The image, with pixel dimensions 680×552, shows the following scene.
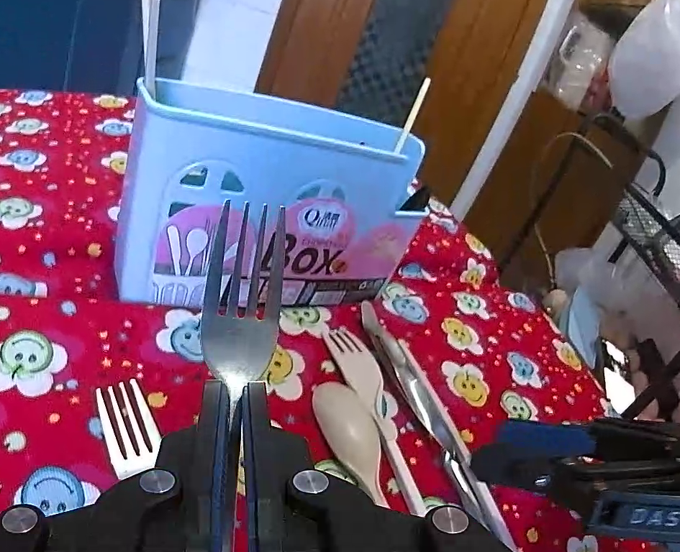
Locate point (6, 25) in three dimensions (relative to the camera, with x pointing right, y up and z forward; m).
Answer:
(-0.554, 0.457, 0.522)

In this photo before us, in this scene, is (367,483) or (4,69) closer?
(367,483)

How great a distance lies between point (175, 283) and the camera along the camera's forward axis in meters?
0.226

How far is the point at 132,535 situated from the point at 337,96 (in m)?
1.629

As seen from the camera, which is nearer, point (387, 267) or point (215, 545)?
point (215, 545)

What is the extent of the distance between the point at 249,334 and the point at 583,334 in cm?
54.1

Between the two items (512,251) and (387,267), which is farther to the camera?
(512,251)

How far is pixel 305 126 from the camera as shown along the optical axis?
270mm

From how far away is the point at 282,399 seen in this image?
8.30 inches

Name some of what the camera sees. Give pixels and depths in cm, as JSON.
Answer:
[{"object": "blue utensil box", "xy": [270, 190], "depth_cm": 21.6}, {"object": "metal fork", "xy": [241, 346], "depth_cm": 12.8}]

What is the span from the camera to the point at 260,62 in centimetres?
148.8

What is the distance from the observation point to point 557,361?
1.182ft

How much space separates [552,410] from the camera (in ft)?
0.982

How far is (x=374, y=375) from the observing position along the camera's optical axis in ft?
0.801

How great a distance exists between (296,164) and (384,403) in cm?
13.5

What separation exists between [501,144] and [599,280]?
3.292 ft

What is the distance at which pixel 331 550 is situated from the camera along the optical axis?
0.061m

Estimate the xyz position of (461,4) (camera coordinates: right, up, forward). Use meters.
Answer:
(0.478, 0.929, 1.313)
